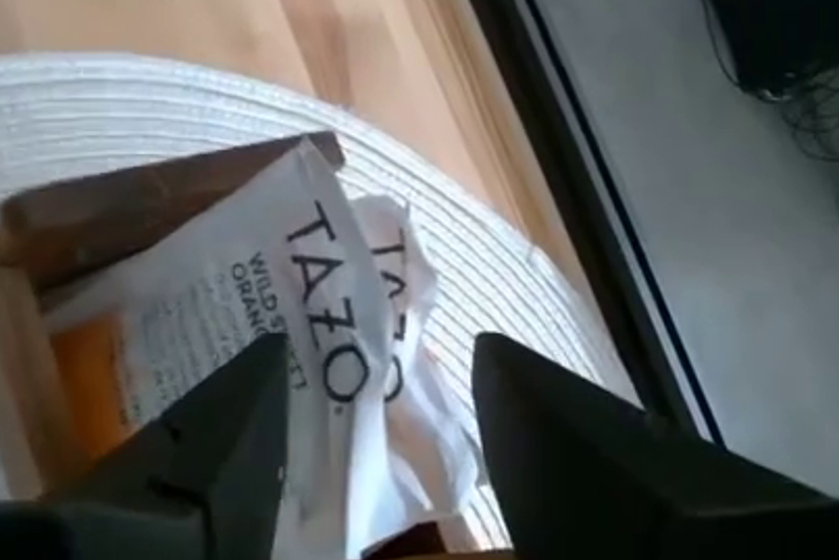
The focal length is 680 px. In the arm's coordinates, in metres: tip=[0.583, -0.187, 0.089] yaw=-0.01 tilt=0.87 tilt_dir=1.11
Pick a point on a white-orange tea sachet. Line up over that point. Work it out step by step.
White-orange tea sachet: pixel (244, 317)
Spot straight below the gripper: (396, 360)
Offset right in the image ≈ -0.022 m
Offset up in the image ≈ 0.008 m
Image right, in the arm's axes = (cos(yaw), sin(yaw)) = (cos(-0.01), sin(-0.01)) = (1.000, -0.010)
Image up, in the arm's axes = (-sin(yaw), cos(yaw)) = (0.010, 1.000)
Move = offset right × image right + offset up × image up = -0.022 × (1.000, -0.010) + 0.008 × (0.010, 1.000) = (-0.022, 0.008) m
New position = tip + move = (0.583, -0.187) + (-0.022, 0.008) = (0.561, -0.179) m
Distance to move = √((-0.022)² + 0.008²) = 0.023 m
Lined up already (within 0.02 m)? 0.023 ≥ 0.02, so no
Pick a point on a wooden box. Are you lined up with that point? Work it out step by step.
Wooden box: pixel (17, 336)
Spot straight below the gripper: (396, 360)
Offset right in the image ≈ -0.055 m
Offset up in the image ≈ 0.004 m
Image right, in the arm's axes = (cos(yaw), sin(yaw)) = (cos(-0.01), sin(-0.01)) = (1.000, -0.010)
Image up, in the arm's axes = (-sin(yaw), cos(yaw)) = (0.010, 1.000)
Move = offset right × image right + offset up × image up = -0.055 × (1.000, -0.010) + 0.004 × (0.010, 1.000) = (-0.055, 0.005) m
New position = tip + move = (0.583, -0.187) + (-0.055, 0.005) = (0.528, -0.182) m
Distance to move = √((-0.055)² + 0.005²) = 0.055 m
Lined up (within 0.02 m)? 0.055 ≥ 0.02, so no
